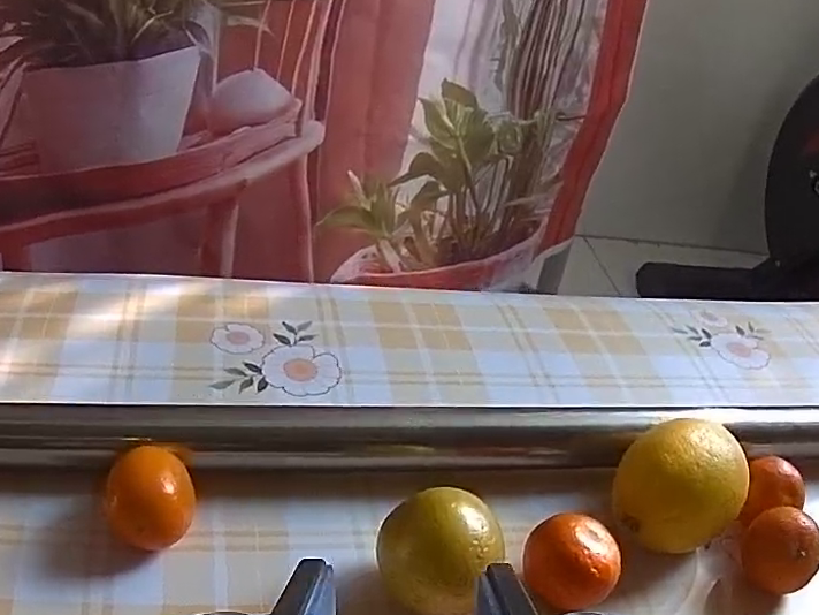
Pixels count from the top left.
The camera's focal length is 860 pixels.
From the image, the width of the lone mandarin is estimated at four centimetres.
The big lemon at (682, 486) sits thirty-three centimetres from the camera.
The distance between the lens and the green lemon at (441, 552) is twenty-nine centimetres.
The distance between the camera and the long metal pole comes out to thirty-five centimetres.
